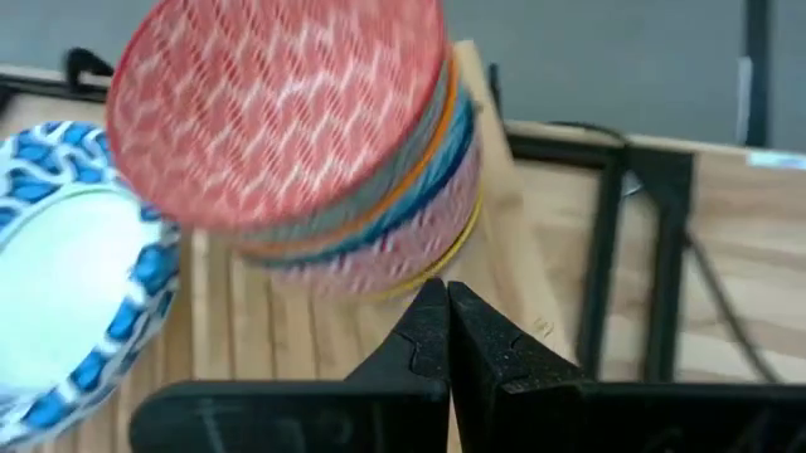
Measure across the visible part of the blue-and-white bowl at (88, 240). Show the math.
Physical size ≈ 16.5 cm
Edges: (89, 125), (89, 414)
Size in the image = 414 - 125 = 289 px
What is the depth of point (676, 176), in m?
0.376
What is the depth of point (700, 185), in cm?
38.2
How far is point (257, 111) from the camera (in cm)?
15.4
